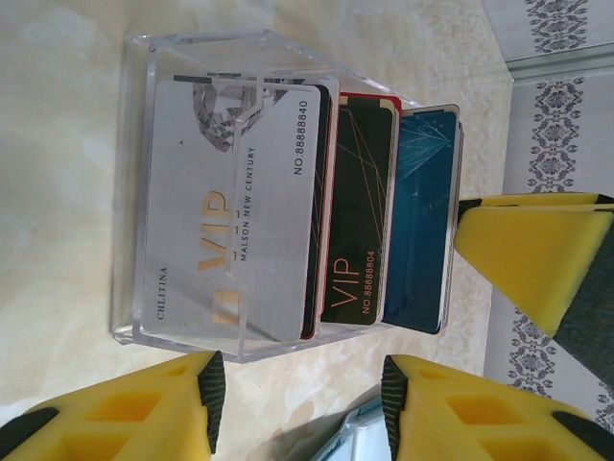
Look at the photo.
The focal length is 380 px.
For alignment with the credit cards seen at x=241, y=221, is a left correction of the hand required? Yes.
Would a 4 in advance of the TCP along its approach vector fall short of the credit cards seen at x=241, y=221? No.
